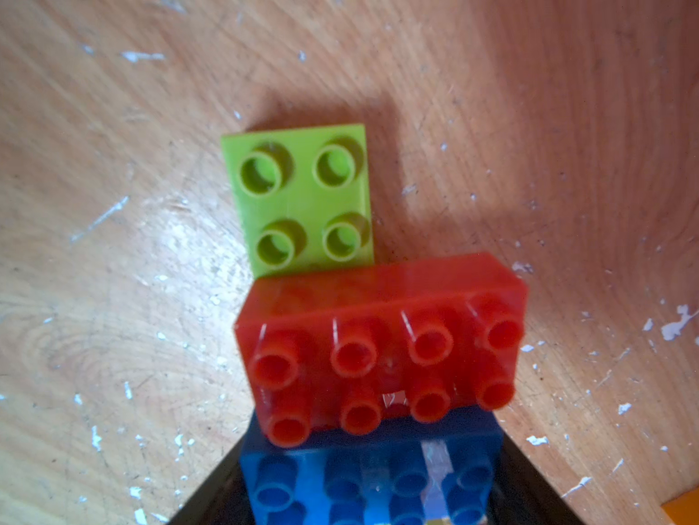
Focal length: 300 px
A hand sweeping in sideways from the left side of the frame would come level with which one first, the lime brick at column 299, row 172 or the blue lego brick at column 431, row 468? the lime brick
Counting sideways only, which of the lime brick at column 299, row 172 or the blue lego brick at column 431, row 468 sits farther from the right side of the frame? the lime brick
